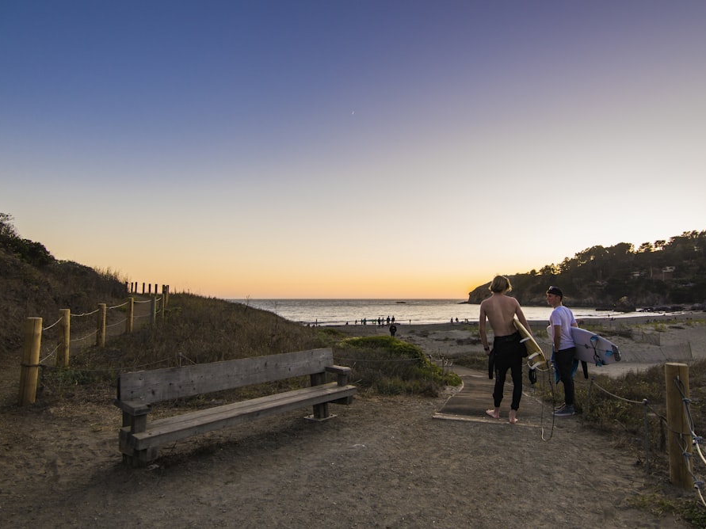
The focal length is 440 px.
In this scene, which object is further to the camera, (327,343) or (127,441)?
(327,343)

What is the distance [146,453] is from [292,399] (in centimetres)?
175

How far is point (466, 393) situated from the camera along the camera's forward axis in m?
8.02

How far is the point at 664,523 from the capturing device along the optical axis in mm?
3149

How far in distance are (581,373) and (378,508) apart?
11836mm

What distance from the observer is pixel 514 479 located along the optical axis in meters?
3.96

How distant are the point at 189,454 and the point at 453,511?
2739 mm

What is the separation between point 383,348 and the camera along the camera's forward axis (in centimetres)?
1095

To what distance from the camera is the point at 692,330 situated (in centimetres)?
3083

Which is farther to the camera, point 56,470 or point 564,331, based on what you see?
point 564,331

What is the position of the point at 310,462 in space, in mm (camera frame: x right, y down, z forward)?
(-427, 1977, 4357)

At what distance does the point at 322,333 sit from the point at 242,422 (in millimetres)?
13911

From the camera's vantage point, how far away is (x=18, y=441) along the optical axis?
4835 mm

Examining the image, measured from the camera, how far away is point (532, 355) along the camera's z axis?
5.77 m

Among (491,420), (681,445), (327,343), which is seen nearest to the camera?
(681,445)

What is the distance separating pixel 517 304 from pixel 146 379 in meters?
4.30

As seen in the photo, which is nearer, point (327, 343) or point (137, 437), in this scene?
point (137, 437)

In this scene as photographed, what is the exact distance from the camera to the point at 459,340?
27.2 metres

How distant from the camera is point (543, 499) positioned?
356cm

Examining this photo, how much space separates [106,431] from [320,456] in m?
2.76

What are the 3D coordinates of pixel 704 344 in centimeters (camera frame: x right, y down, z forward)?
(1967, 449, 2450)

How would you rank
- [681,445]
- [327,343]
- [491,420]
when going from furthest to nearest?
[327,343] → [491,420] → [681,445]

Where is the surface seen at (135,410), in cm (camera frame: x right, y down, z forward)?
(-193, 130, 388)
